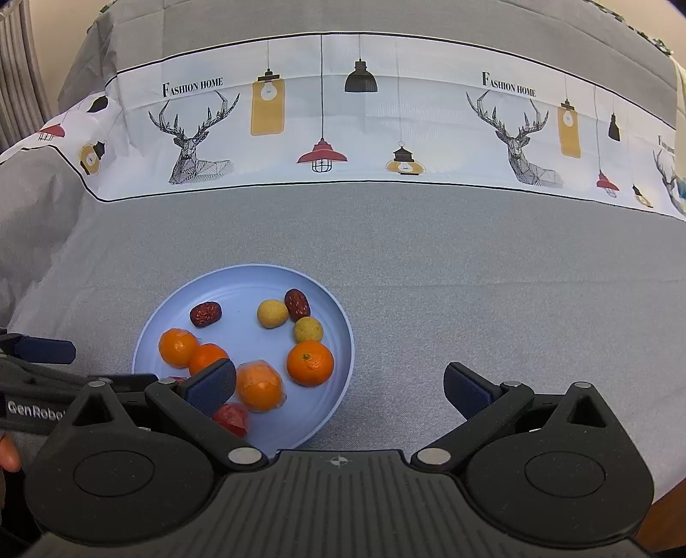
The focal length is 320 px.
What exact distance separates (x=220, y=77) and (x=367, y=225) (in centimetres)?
42.1

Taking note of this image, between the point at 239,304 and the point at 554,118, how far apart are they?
68.4 centimetres

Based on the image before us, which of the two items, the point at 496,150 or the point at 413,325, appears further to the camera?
the point at 496,150

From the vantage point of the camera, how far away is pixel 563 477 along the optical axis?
0.042 meters

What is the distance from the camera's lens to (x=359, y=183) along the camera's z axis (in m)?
0.470

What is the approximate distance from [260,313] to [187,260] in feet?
0.498

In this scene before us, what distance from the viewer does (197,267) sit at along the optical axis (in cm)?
35.9

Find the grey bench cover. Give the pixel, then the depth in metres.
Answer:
(471, 257), 0.362 metres

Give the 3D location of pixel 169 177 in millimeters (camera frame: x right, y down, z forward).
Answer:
(-312, -202, 500)

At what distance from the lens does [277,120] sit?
1.671 feet

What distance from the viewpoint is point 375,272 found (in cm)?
34.9

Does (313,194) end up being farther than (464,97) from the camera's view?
No

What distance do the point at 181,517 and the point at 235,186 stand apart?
49.9 centimetres

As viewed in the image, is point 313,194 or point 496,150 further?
point 496,150

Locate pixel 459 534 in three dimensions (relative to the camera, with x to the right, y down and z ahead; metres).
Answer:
(0.018, 0.038, 0.036)

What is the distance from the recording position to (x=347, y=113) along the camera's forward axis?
505 millimetres

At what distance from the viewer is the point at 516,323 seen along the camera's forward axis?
0.296 meters

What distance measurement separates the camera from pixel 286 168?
0.497 m
